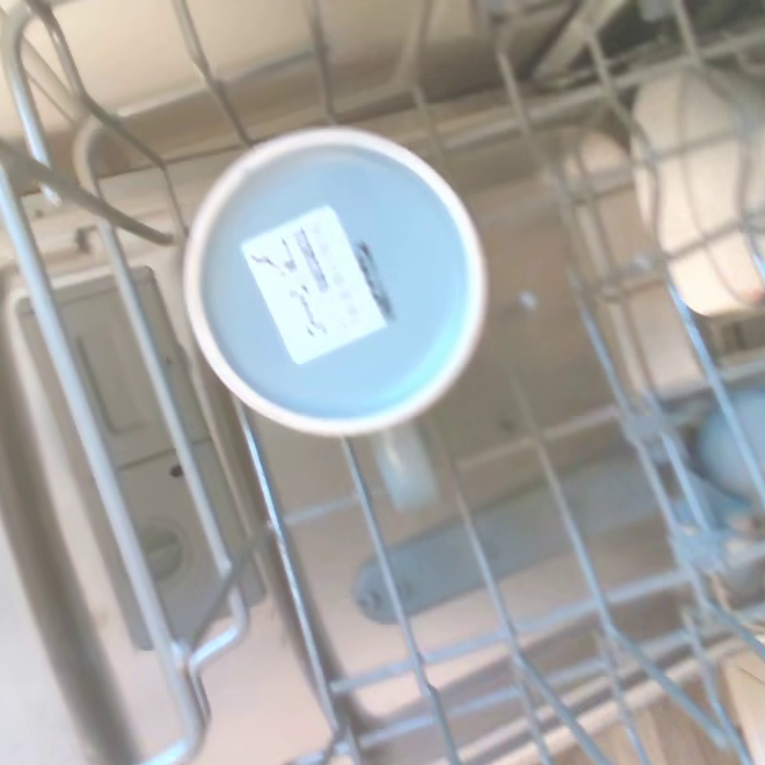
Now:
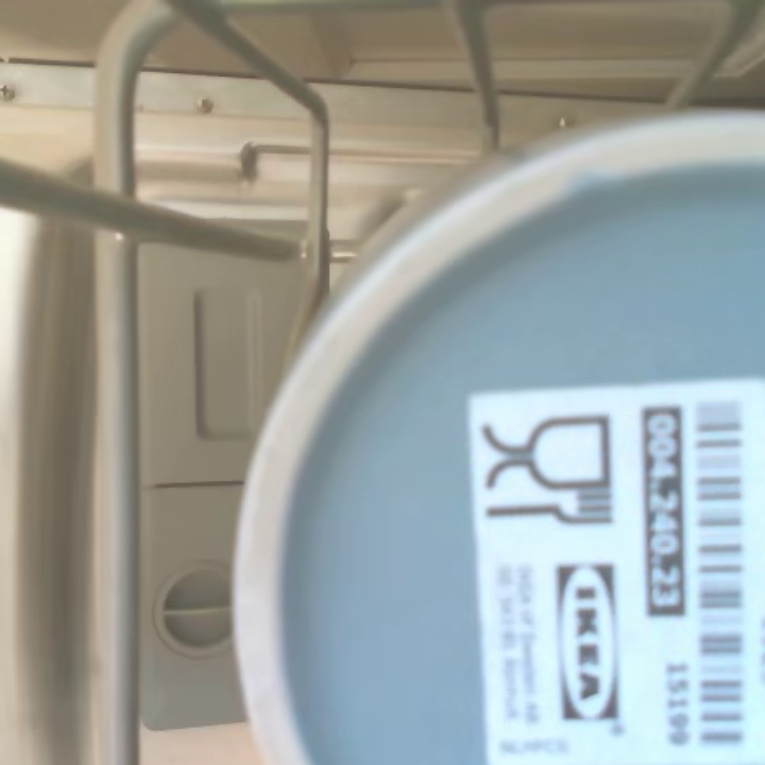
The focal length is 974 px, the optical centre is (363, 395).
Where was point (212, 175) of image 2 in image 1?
[61, 256]
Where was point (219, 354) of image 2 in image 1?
[105, 375]
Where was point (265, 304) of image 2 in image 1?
[125, 331]
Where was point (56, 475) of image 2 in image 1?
[19, 492]
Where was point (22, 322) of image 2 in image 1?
out of view
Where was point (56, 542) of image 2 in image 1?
[34, 538]
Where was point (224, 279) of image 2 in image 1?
[91, 323]
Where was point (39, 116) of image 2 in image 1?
out of view
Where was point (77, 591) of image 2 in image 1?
[60, 569]
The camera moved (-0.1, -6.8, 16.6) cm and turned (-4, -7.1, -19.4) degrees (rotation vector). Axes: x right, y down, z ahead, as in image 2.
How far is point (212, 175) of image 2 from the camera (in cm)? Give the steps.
Same point in image 1: (61, 256)
Lens distortion: small
With the camera's turn undone = (61, 256) rotated by (4, 7.1, 19.4) degrees = (256, 120)
Disparity in y = 120 - 175 = -55 px
Pixels from centre = 120 - 395 = -275 px
Depth = (focal length × move down - pixels from centre × move ahead) / disparity = (974 × (-6.8) - (-275) × 16.6) / (-55) = (-6623.2 - (-4565)) / (-55) = -2058.2 / (-55) = 37.4 cm
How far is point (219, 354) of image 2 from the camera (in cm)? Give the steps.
Same point in image 1: (105, 375)
Lens distortion: small
With the camera's turn undone = (105, 375) rotated by (4, 7.1, 19.4) degrees = (259, 246)
Disparity in y = 246 - 354 = -108 px
Pixels from centre = 246 - 395 = -149 px
Depth = (focal length × move down - pixels from centre × move ahead) / disparity = (974 × (-6.8) - (-149) × 16.6) / (-108) = (-6623.2 - (-2473.4)) / (-108) = -4149.8 / (-108) = 38.4 cm
